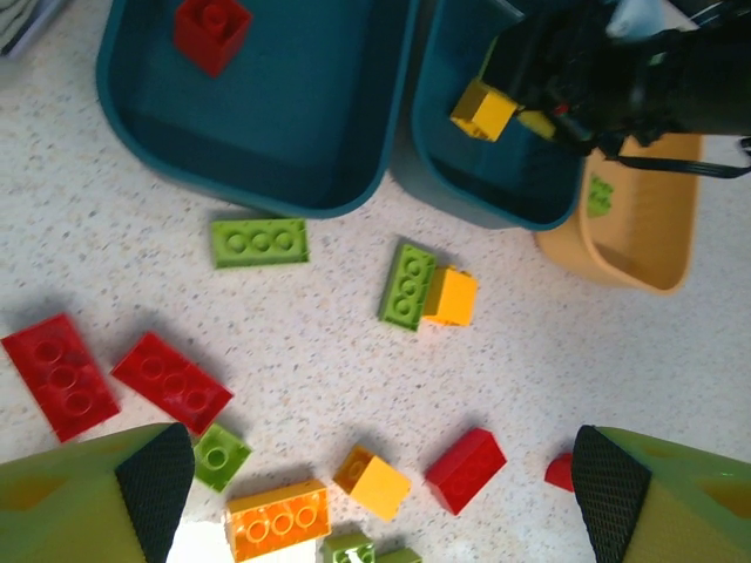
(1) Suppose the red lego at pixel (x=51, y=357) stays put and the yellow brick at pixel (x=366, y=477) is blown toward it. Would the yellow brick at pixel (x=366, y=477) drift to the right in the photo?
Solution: no
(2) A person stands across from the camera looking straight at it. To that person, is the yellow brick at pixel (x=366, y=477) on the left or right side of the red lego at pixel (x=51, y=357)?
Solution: left
